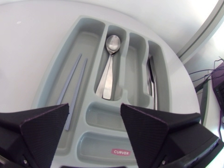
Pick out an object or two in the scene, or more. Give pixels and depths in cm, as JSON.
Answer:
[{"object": "grey plastic drawer organizer", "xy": [52, 81], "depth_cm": 18.6}, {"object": "silver metal spoon", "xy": [109, 65], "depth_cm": 26.5}]

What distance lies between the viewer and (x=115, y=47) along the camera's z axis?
0.29 meters

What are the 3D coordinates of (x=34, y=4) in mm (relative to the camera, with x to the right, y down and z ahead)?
(-385, -419, 322)

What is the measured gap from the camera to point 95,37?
305mm

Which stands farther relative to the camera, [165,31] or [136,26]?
[165,31]

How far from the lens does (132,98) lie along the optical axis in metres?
0.25

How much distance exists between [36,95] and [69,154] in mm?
113

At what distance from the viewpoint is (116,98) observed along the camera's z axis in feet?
0.67

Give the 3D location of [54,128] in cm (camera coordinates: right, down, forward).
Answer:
(-4.5, 3.8, 7.2)

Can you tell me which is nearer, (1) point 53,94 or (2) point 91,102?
(2) point 91,102

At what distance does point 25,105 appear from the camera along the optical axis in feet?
0.53

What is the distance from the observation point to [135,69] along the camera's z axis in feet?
0.97

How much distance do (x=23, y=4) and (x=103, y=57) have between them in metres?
0.58

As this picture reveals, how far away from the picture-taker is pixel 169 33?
59.0cm

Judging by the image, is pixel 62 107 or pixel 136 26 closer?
pixel 62 107

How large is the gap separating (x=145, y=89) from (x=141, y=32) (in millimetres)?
309

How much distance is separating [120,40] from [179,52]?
395 mm

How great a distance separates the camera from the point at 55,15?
0.31 m
